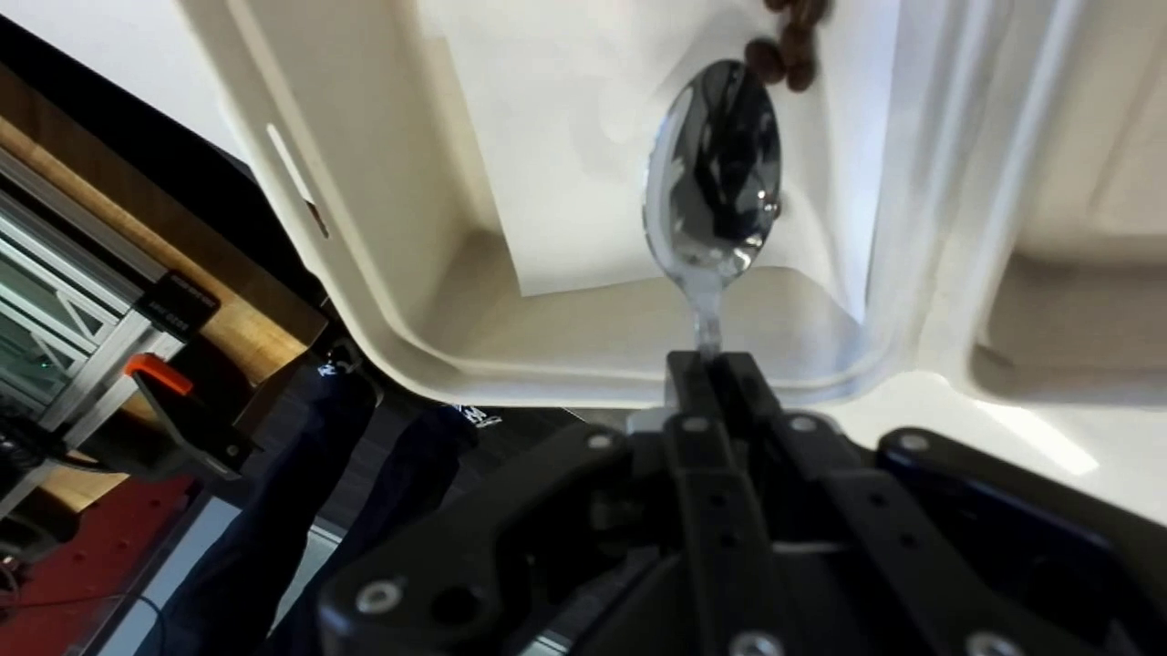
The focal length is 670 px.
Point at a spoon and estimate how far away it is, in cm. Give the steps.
Location: (716, 173)
Edge pixels: (645, 194), (779, 206)
Size in pixels = √((779 - 645)² + (206 - 194)²) = 135 px
True size ≈ 3.3 cm
Distance = focal length · true size / size in pixels = 670 · 3.3 / 135 = 16.4 cm
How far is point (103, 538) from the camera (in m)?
2.538
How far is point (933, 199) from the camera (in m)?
0.160
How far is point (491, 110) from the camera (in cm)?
19.1
